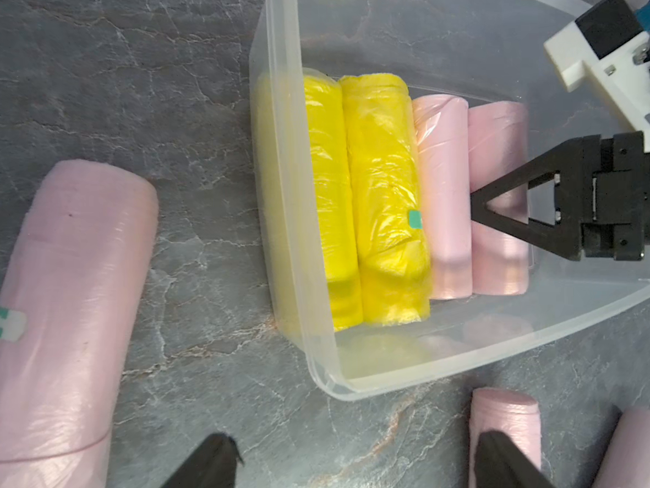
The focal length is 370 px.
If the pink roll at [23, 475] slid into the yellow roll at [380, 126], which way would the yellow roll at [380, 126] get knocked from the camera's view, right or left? Right
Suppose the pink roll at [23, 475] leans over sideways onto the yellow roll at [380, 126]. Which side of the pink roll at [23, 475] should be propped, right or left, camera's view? Right
